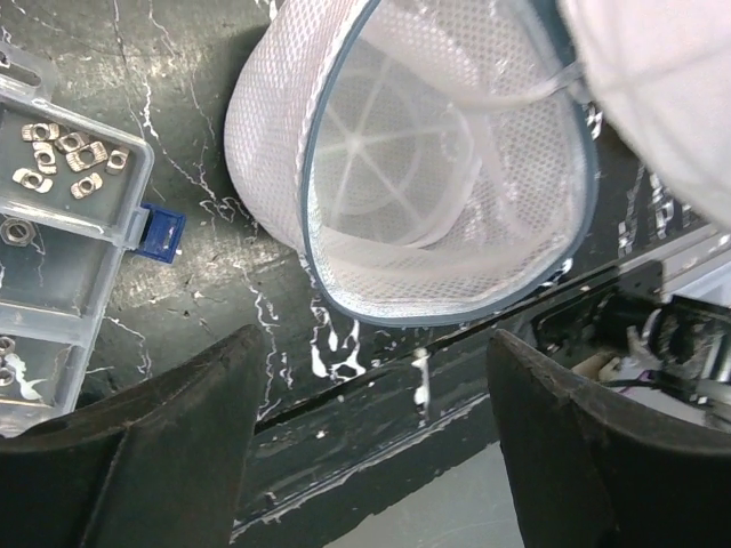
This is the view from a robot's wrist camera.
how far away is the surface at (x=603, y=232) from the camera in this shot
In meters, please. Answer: Measured from the camera, the surface at (x=603, y=232) is 0.477m away.
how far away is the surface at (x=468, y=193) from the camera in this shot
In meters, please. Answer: Measured from the camera, the surface at (x=468, y=193) is 0.337m away.
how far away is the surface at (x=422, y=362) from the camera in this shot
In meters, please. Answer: Measured from the camera, the surface at (x=422, y=362) is 0.399m away.
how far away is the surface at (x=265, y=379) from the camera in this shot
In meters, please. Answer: Measured from the camera, the surface at (x=265, y=379) is 0.331m away.
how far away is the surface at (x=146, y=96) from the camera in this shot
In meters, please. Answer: Measured from the camera, the surface at (x=146, y=96) is 0.264m away.
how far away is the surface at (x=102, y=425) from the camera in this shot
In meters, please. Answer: Measured from the camera, the surface at (x=102, y=425) is 0.078m away.
